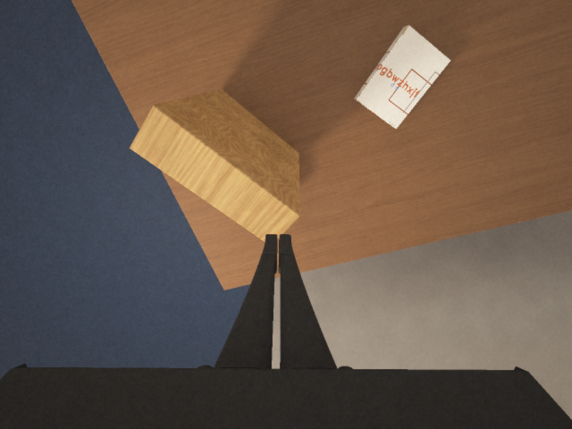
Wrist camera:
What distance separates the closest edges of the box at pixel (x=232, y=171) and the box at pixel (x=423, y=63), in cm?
10.7 cm.

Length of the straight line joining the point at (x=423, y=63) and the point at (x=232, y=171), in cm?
29.3 cm.

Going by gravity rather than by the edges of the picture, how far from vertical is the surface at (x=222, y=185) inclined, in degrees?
90 deg.

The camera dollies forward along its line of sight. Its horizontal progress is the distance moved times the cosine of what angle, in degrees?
63 deg.

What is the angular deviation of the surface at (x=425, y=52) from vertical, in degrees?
90 deg.

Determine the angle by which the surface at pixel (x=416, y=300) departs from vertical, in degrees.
0 deg.

